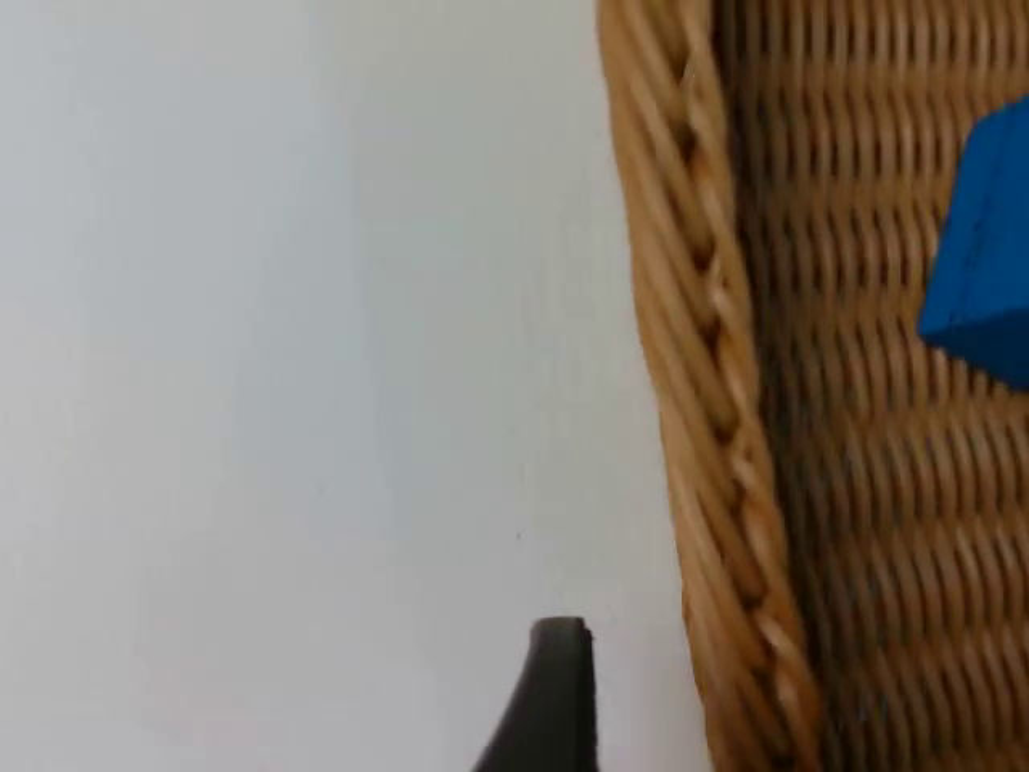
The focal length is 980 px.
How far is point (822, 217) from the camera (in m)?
0.216
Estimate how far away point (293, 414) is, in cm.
19.5
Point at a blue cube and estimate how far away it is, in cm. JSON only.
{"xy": [986, 274], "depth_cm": 20.2}
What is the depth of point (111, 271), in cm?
18.6
